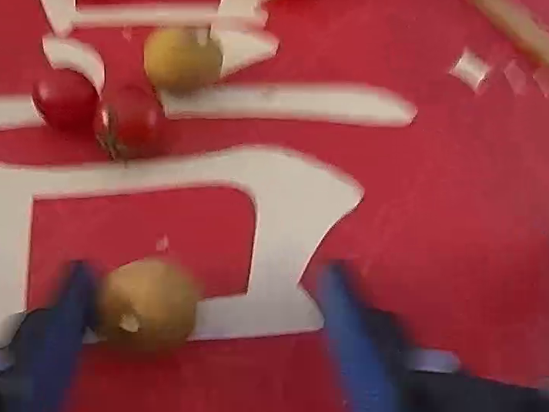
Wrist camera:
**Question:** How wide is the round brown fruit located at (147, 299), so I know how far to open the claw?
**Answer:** 2.4 centimetres

